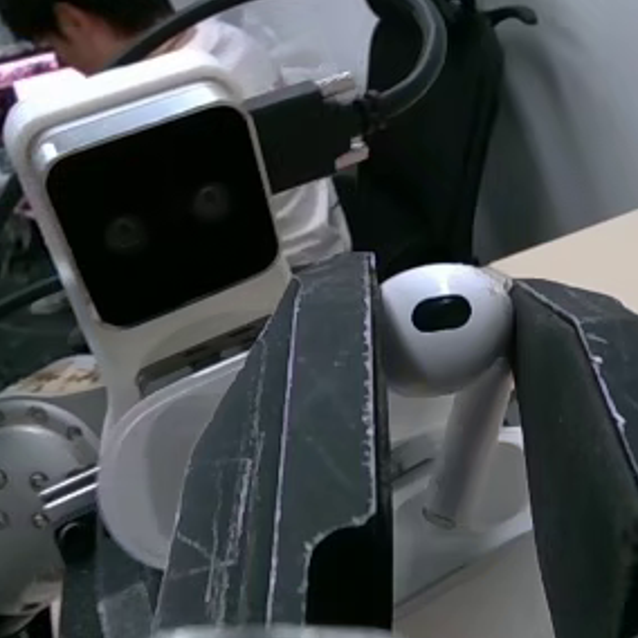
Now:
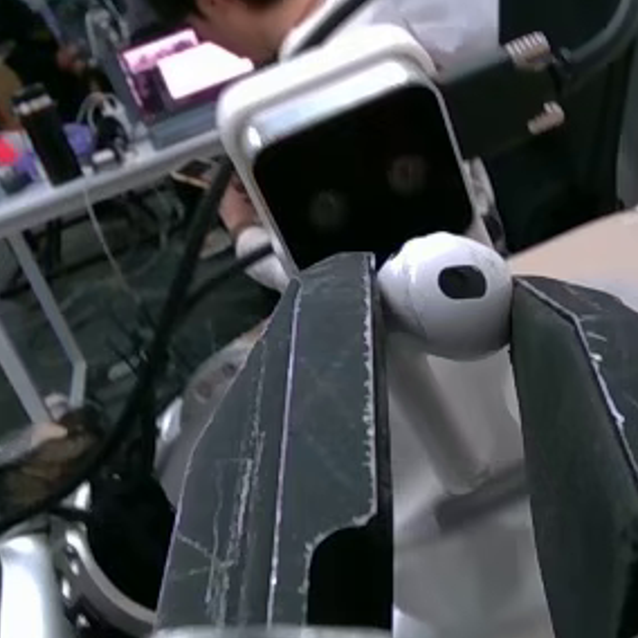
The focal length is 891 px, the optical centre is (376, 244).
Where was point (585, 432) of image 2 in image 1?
on the gripper
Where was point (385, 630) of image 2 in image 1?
on the gripper
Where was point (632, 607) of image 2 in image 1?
on the gripper
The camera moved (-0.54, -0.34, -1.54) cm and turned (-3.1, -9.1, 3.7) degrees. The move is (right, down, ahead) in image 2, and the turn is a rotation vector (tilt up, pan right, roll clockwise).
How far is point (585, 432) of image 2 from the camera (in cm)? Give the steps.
Match in image 1: it moves with the camera, so can't triangulate
Depth by eye ≈ 7.0 cm
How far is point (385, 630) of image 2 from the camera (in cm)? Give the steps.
Match in image 1: it moves with the camera, so can't triangulate
Depth by eye ≈ 6.2 cm
